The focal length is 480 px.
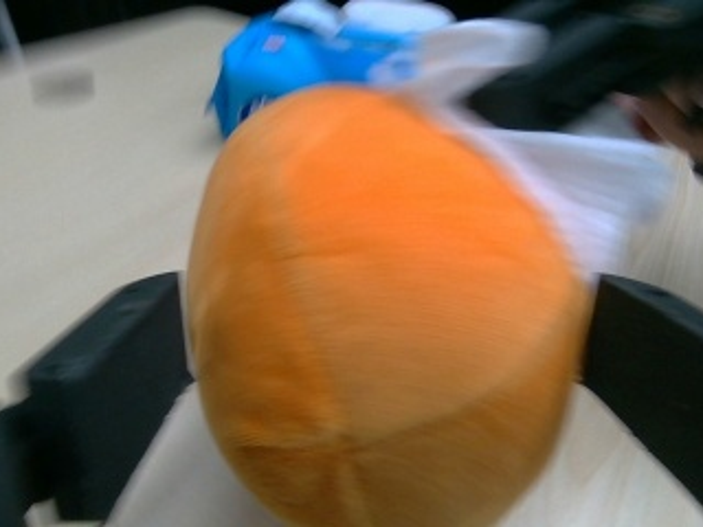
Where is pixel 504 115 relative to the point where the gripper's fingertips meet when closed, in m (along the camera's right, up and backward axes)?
(0.030, 0.043, -0.002)

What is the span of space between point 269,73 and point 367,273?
0.842ft

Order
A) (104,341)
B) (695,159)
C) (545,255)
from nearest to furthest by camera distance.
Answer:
1. (104,341)
2. (545,255)
3. (695,159)

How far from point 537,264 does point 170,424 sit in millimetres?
148

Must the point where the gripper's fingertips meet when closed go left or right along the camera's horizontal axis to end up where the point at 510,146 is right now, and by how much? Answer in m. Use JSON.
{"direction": "right", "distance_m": 0.030}

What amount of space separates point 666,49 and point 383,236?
9.0cm

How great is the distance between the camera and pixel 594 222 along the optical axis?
114 mm

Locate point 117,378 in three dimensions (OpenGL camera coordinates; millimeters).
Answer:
(-33, -16, -67)

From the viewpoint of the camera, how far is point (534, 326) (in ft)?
0.26

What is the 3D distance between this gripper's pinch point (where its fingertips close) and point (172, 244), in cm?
17.8

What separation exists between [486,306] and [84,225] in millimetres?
253

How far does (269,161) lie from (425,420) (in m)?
0.06

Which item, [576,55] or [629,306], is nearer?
[629,306]

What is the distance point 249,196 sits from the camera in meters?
0.09

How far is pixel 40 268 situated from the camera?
0.776ft

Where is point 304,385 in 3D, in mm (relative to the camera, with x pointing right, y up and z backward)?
(-7, -18, -70)

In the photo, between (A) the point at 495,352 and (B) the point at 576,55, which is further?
(B) the point at 576,55

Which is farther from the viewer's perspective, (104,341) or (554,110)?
(554,110)

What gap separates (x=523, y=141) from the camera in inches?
4.45

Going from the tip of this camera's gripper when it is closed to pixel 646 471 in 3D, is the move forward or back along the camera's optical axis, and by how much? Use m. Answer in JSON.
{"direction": "forward", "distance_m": 0.066}

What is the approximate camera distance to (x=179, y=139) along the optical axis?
1.126 feet

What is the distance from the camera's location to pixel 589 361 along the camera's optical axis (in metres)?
0.09

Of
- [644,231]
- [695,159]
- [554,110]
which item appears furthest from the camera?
[644,231]

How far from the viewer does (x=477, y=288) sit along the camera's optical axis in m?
0.08

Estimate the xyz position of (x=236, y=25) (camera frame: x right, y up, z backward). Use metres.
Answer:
(-0.136, 0.280, -0.556)

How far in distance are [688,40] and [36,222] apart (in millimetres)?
298

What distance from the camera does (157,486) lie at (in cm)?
16.2
